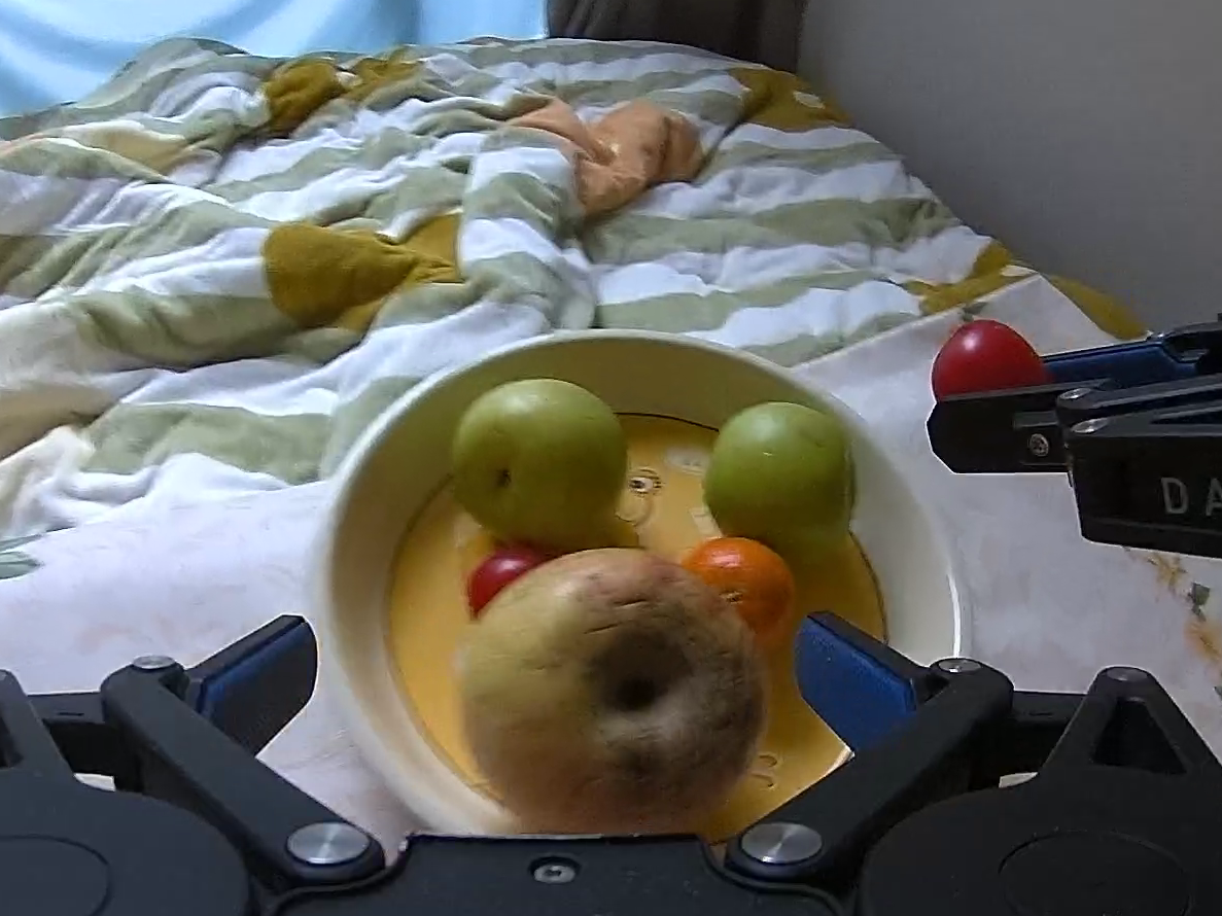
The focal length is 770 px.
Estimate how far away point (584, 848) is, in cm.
6.2
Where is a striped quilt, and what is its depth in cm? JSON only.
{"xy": [155, 293], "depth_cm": 56.6}
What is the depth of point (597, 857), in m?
0.06
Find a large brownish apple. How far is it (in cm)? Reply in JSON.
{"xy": [614, 683], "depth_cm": 15.1}
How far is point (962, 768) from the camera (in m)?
0.08
